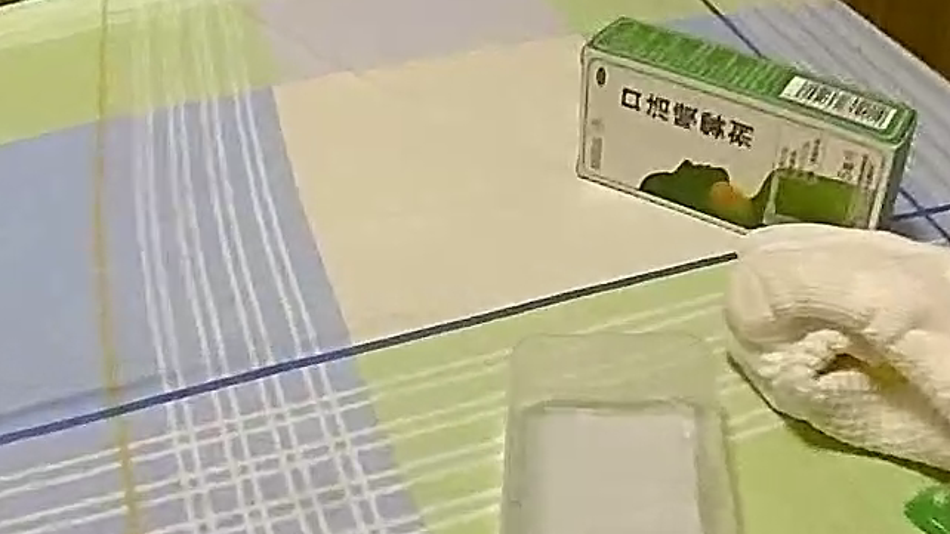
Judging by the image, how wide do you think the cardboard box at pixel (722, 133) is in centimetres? 6.1 cm
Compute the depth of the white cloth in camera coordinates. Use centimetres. 29.4 cm
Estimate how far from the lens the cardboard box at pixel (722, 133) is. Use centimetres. 37.2 cm
